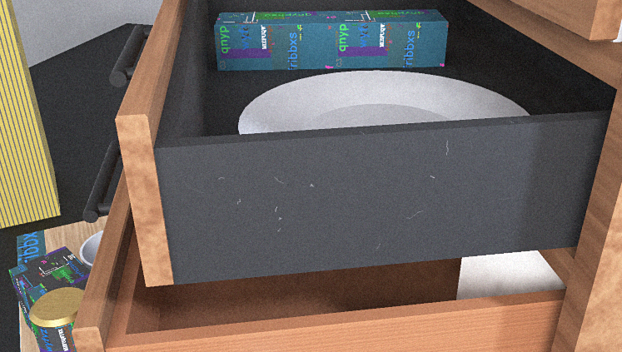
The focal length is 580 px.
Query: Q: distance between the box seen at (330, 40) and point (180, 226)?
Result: about 29.5 cm
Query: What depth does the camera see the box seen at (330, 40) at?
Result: about 49.8 cm
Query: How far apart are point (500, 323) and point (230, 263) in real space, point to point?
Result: about 14.6 cm
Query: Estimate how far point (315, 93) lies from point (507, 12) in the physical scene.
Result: about 15.4 cm
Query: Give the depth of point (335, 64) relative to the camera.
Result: about 50.9 cm
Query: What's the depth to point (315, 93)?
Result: about 42.9 cm
